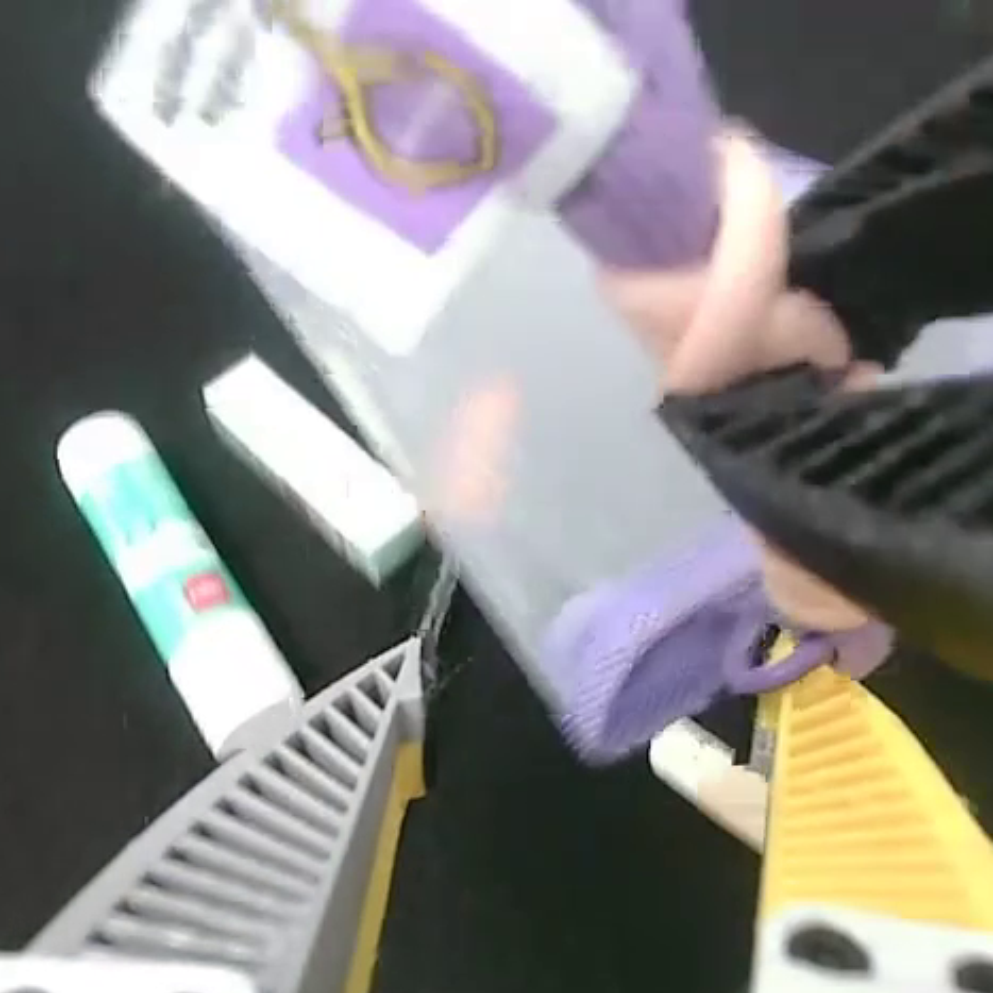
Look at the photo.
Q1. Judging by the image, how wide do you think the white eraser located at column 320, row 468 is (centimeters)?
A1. 1.9cm

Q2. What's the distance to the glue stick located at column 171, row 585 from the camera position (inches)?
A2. Somewhere near 7.9in.

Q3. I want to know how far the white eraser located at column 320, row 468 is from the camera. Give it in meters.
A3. I'd say 0.219m.

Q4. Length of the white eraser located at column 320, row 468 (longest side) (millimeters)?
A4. I'd guess 64mm.

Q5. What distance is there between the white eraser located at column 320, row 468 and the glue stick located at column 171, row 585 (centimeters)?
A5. Around 4.1cm, point to point.

